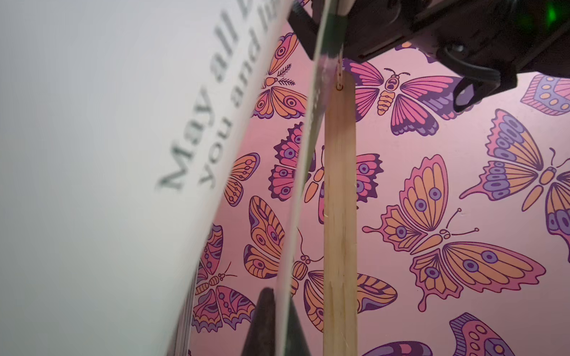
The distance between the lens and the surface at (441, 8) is 134 millimetres.
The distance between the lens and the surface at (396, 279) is 454 millimetres.
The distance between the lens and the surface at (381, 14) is 146 millimetres.
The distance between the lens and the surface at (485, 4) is 137 millimetres.
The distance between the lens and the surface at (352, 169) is 219 millimetres.
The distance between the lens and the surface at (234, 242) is 544 millimetres.
